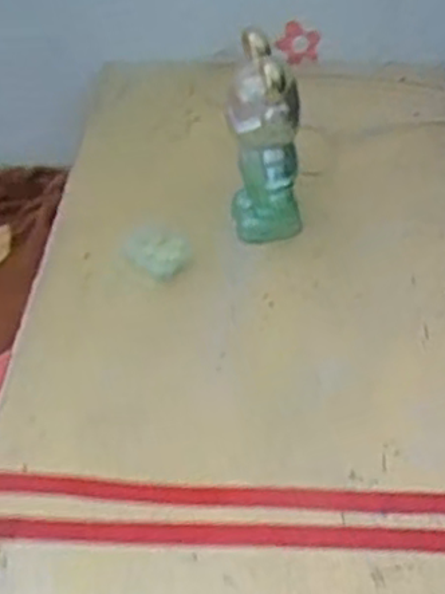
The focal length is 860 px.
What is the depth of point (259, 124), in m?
0.715
